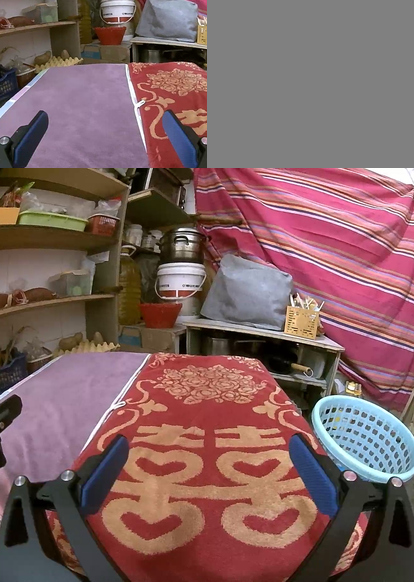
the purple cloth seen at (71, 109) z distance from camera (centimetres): 32.2
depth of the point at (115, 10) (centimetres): 100.2
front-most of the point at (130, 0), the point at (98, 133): point at (98, 133)
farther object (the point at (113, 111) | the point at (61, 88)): point at (61, 88)
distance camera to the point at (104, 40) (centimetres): 93.2
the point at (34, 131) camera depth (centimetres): 8.5
